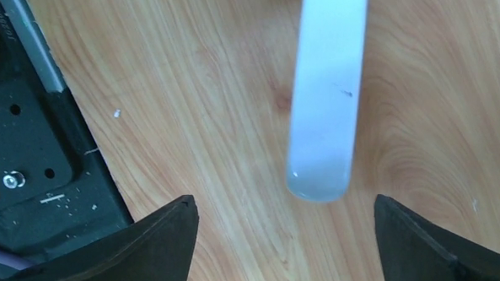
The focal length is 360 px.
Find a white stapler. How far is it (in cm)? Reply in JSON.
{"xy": [326, 84], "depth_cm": 15.1}
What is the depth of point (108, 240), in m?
0.096
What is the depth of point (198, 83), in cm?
20.3
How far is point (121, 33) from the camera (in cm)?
19.9
